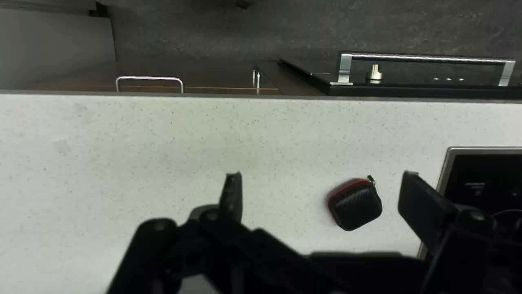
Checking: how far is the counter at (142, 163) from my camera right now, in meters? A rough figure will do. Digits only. 0.42
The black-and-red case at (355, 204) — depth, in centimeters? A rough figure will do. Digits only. 45
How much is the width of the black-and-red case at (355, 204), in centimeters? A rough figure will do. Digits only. 8
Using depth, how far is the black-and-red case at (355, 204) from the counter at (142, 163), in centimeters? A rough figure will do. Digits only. 31
